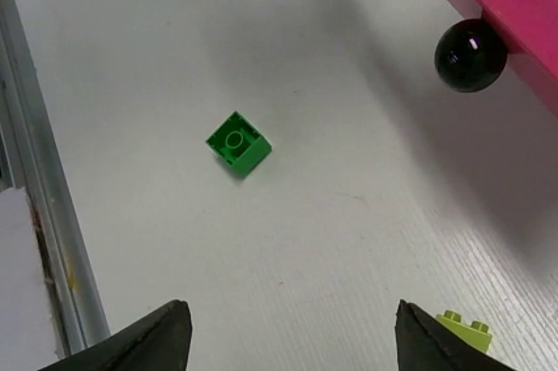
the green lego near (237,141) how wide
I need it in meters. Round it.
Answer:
~0.04 m
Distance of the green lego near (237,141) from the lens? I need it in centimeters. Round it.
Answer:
~37 cm
